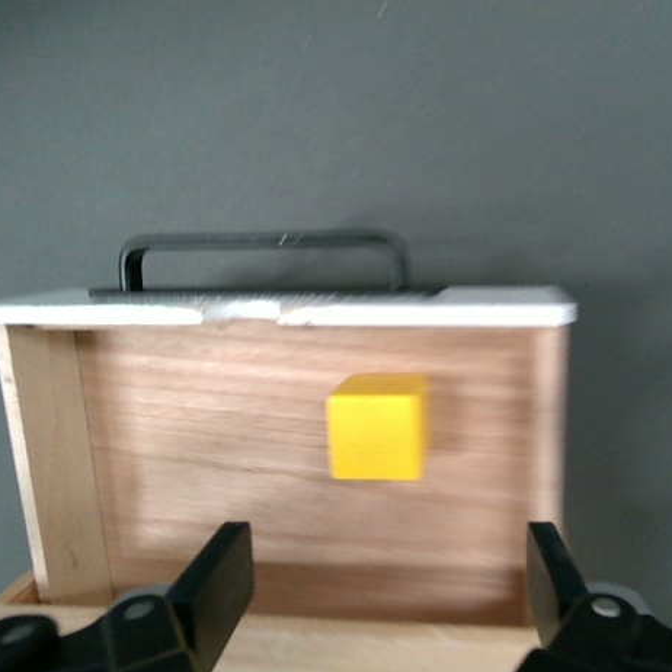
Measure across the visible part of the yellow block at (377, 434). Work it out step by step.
Real size ≈ 5.8 cm
Endpoints: (377, 374), (377, 479)
Size in pixels = 479 - 374 = 105 px
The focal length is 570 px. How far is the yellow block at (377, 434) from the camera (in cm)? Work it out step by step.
Distance from the camera = focal length × real size / size in pixels = 570 × 5.8 / 105 = 31.5 cm
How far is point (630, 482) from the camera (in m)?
0.460
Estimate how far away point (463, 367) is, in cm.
32.7
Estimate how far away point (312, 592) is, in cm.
37.6
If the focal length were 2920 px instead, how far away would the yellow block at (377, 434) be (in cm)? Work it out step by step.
Distance from the camera = focal length × real size / size in pixels = 2920 × 5.8 / 105 = 161.3 cm
